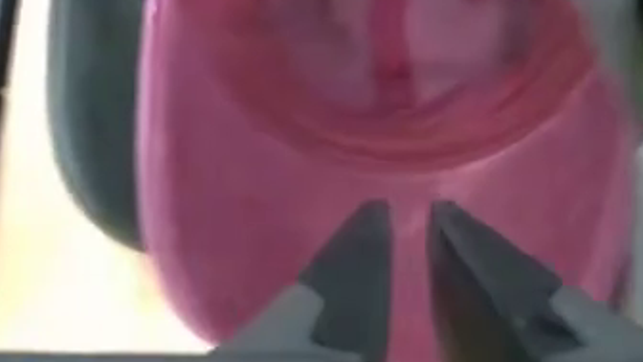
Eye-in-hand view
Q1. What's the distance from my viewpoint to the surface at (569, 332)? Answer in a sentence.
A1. It's about 63 mm away.

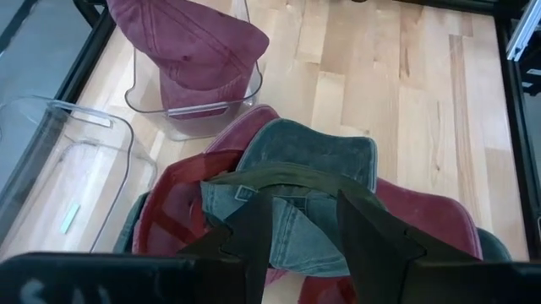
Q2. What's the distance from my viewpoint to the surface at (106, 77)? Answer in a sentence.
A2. It's about 465 mm away.

